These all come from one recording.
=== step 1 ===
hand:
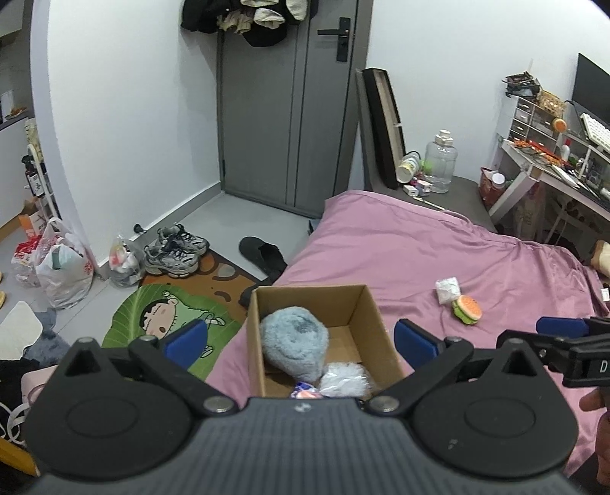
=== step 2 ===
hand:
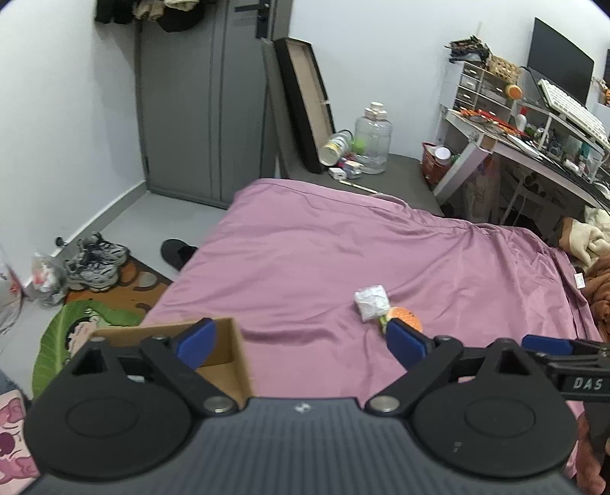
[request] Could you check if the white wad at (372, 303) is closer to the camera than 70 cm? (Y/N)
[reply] Y
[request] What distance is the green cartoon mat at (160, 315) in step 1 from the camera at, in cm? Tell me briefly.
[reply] Looks like 96.1 cm.
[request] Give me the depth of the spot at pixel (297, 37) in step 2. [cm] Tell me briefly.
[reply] Approximately 85.7 cm.
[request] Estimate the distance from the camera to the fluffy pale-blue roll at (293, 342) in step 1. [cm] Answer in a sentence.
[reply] I'd say 32.8 cm.
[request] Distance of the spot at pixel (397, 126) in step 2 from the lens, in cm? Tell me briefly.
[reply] Around 99.3 cm.
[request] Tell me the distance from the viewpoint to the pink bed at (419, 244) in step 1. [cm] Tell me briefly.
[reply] Somewhere near 60.5 cm.
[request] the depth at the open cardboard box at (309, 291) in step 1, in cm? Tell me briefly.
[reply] Approximately 37.5 cm.
